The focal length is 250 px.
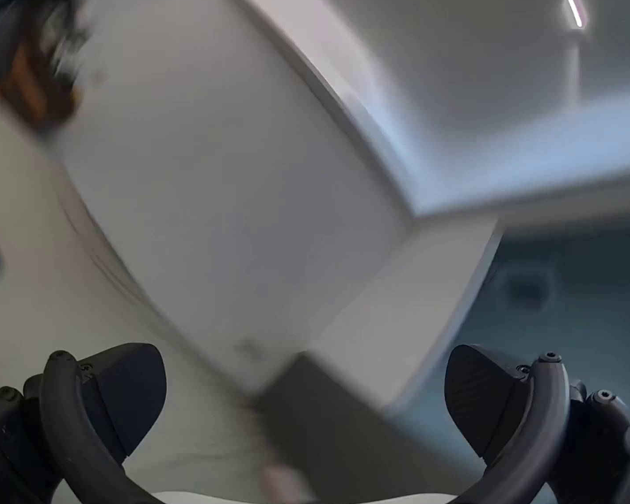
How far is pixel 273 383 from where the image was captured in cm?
153.1

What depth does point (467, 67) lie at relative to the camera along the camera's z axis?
1147 mm

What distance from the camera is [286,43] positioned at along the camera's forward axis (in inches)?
59.70

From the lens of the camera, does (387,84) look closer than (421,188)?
Yes

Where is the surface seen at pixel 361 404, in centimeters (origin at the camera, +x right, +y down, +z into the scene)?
(20.3, 66.8, 96.1)

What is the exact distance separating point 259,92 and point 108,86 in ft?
3.816

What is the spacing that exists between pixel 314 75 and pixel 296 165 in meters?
0.766

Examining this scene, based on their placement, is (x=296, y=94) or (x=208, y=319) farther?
(x=296, y=94)

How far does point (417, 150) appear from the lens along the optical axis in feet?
6.439

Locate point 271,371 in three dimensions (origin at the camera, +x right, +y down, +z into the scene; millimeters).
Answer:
(-285, 803, 1554)

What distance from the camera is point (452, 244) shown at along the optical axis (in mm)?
1510

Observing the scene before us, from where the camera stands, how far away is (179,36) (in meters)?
1.271

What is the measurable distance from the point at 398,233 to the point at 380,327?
3.013ft

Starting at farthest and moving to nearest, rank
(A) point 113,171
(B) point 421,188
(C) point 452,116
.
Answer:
(B) point 421,188 > (C) point 452,116 > (A) point 113,171

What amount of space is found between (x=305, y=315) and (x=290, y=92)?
1667 millimetres

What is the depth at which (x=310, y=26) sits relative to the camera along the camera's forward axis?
166.8 centimetres

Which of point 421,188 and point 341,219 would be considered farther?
point 421,188

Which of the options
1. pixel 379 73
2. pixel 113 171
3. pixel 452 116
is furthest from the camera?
pixel 379 73

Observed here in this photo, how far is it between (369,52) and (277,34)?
2.524 feet

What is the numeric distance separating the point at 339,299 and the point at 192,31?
2440 millimetres

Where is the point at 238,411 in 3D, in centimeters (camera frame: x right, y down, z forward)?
(-36.2, 78.8, 104.0)

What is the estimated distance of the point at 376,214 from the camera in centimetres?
194.1

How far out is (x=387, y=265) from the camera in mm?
1897
